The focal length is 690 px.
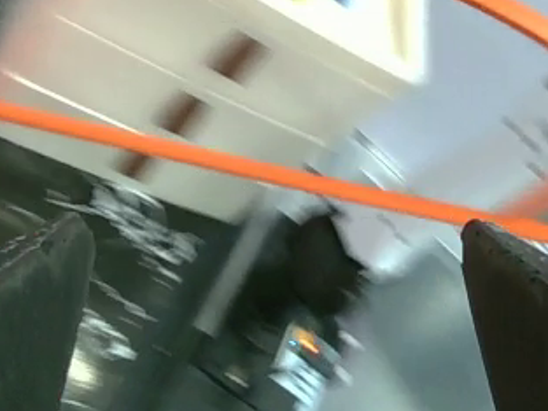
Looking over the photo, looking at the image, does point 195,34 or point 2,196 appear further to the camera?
point 2,196

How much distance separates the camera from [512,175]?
1.512 ft

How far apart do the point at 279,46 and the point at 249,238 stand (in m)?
0.257

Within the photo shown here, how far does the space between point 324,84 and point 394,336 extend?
34.8 cm

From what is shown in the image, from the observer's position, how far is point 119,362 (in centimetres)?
54.9

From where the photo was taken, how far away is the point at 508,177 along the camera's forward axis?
46.2cm

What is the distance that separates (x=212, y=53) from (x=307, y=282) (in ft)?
0.664

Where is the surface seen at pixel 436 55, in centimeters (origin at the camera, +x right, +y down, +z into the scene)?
(19.1, -17.7, 78.2)

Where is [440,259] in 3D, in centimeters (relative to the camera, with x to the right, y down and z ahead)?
(21.1, 6.7, 87.0)

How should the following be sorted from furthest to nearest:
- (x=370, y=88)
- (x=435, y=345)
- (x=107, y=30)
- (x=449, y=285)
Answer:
1. (x=449, y=285)
2. (x=435, y=345)
3. (x=370, y=88)
4. (x=107, y=30)

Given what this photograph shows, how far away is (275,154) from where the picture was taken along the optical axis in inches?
23.02

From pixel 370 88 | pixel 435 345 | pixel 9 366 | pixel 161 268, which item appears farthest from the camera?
pixel 435 345

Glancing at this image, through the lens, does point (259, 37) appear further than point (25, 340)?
Yes

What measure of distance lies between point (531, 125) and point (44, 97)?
35.9 cm

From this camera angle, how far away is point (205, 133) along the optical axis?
1.832 ft

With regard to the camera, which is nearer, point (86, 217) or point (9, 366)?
point (9, 366)

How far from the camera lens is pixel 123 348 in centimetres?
55.5

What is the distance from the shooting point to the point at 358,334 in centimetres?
72.0

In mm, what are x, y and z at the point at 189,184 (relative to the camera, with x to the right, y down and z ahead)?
(-75, -20, 619)

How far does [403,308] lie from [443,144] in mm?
227

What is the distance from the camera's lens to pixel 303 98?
0.525 m

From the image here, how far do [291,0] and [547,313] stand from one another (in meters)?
0.390

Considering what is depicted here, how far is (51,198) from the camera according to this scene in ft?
1.877
